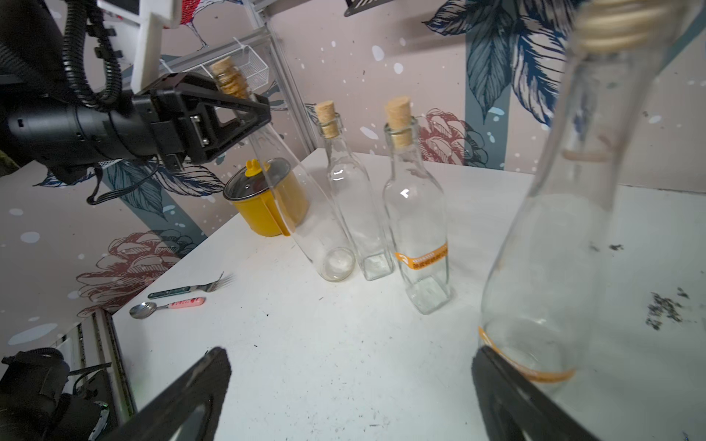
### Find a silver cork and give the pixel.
I can't find the silver cork in this picture.

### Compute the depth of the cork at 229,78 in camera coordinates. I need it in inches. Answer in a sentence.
The depth of the cork at 229,78 is 9.4 inches.

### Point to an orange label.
424,257

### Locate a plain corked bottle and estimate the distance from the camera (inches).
355,206, 13.2 inches

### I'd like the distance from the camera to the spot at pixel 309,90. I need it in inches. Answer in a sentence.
The camera sees the spot at pixel 309,90 at a depth of 31.2 inches.

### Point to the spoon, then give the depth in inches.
164,308, 20.9 inches

